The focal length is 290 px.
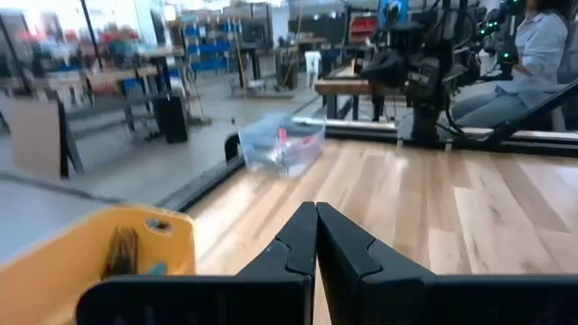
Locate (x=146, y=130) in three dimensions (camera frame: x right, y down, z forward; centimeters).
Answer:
(-194.8, -46.7, 393.5)

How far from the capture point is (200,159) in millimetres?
3068

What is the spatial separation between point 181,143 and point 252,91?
2.42 meters

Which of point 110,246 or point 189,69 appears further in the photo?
point 189,69

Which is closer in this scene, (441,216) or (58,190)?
(441,216)

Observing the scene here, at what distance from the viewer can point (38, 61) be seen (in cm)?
301.4

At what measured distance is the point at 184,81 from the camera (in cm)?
489.2

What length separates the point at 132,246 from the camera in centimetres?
34.6

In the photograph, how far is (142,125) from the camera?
4.01m

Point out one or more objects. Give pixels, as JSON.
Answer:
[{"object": "seated person", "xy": [542, 45]}, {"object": "clear bin", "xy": [284, 145]}]

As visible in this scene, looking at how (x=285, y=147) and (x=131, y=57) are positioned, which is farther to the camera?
(x=131, y=57)

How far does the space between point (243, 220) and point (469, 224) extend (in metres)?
0.33

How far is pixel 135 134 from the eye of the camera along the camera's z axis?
3.91m

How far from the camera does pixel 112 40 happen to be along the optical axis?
3.87 metres

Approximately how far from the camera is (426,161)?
2.039 ft

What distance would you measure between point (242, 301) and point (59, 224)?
2.63 metres

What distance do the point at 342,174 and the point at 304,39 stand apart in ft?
16.28

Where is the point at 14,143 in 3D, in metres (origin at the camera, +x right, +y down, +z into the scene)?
(-2.778, -0.211, 2.914)
